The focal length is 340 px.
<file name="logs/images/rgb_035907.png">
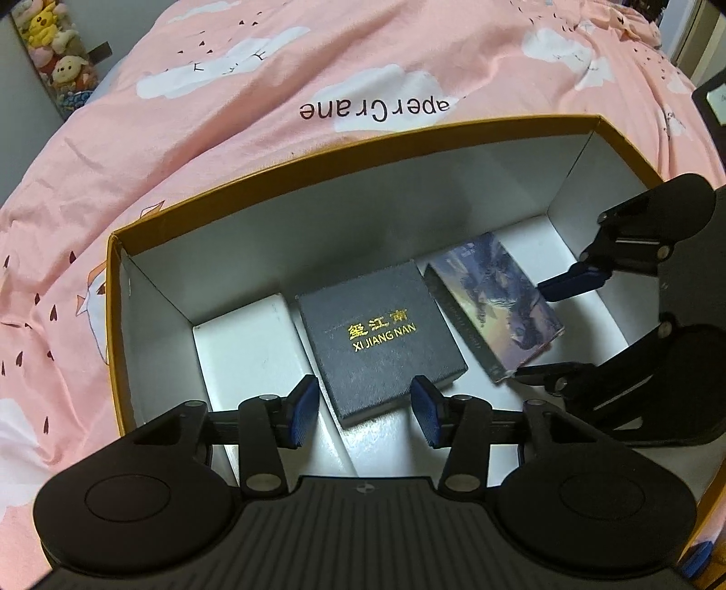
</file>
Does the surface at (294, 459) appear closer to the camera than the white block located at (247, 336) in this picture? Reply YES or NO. YES
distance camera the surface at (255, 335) approximately 183mm
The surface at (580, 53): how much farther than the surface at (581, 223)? approximately 122mm
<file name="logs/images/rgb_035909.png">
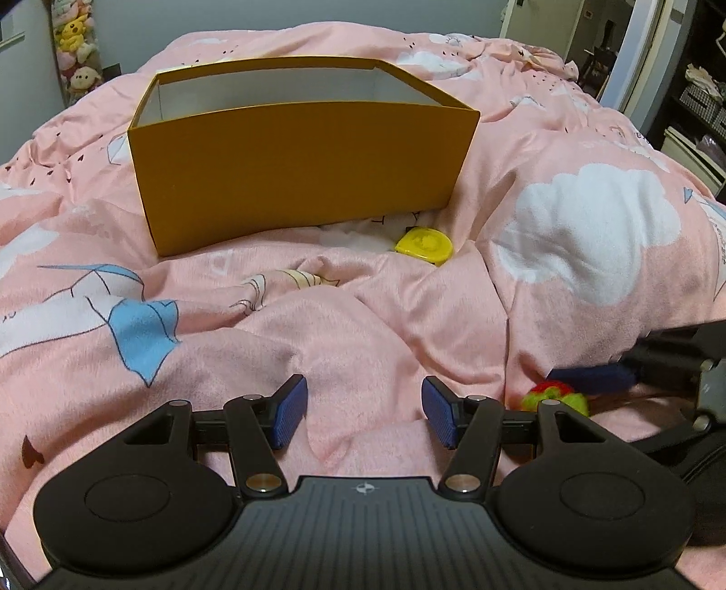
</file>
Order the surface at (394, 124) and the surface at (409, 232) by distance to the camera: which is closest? the surface at (394, 124)
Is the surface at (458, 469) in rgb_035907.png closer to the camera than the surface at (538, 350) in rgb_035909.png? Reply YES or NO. YES
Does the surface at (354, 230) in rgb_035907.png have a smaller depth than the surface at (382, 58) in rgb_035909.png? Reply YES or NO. YES
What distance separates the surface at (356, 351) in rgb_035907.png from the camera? approximately 177mm
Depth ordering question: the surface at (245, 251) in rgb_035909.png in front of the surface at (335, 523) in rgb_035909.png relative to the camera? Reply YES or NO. NO
